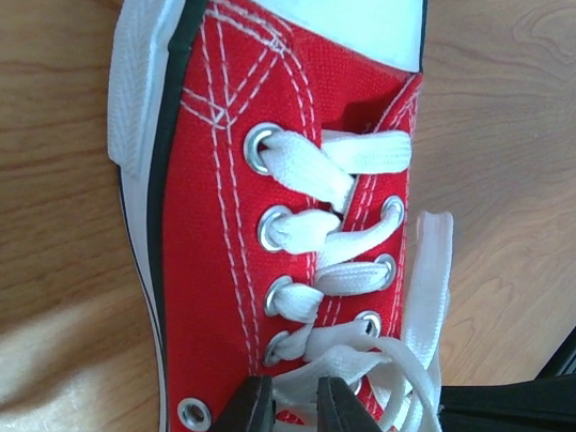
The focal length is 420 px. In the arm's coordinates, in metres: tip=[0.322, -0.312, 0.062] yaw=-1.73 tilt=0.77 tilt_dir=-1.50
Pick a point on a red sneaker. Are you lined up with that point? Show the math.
Red sneaker: pixel (262, 125)
Where the gripper would land if lowered vertically: (296, 402)
Error right in the image ≈ -0.004 m
Error up in the image ≈ 0.060 m
Image right, in the arm's axes = (cos(yaw), sin(yaw)) = (cos(-1.73), sin(-1.73)) = (-0.159, -0.987)
Image up, in the arm's axes = (-sin(yaw), cos(yaw)) = (0.987, -0.159)
Move = error right × image right + error up × image up = -0.004 × (-0.159, -0.987) + 0.060 × (0.987, -0.159) = (0.060, -0.006) m
Target = tip + move = (0.322, -0.312) + (0.060, -0.006) = (0.382, -0.318) m
Distance to move = √(0.060² + (-0.006)²) = 0.060 m
Lined up (within 0.02 m)? 0.060 ≥ 0.02, so no
